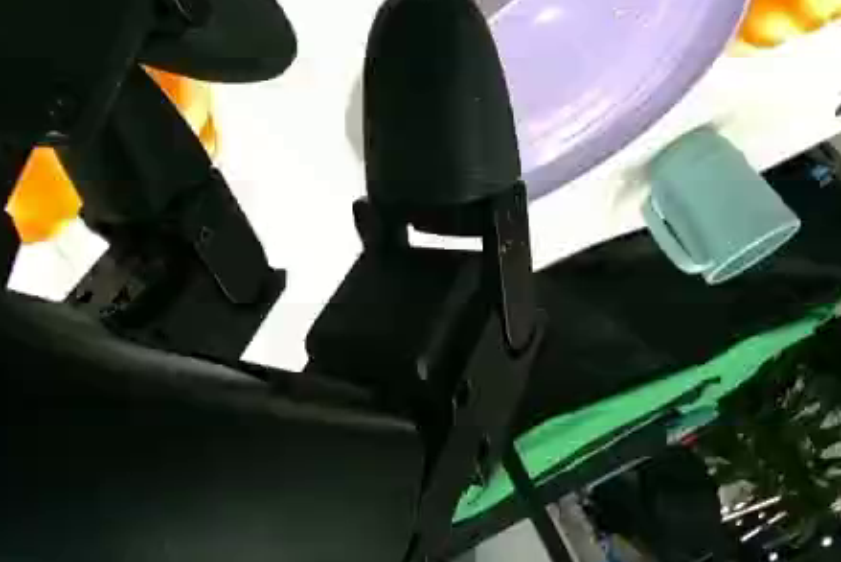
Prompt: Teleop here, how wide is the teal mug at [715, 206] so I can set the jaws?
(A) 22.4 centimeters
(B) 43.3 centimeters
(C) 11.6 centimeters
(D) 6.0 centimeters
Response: C

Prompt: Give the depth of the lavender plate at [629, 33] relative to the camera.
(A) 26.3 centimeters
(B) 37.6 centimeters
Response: B

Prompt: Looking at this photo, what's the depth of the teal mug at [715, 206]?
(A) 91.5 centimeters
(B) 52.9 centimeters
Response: B

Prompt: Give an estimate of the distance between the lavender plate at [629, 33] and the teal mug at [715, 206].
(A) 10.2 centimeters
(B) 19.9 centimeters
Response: B

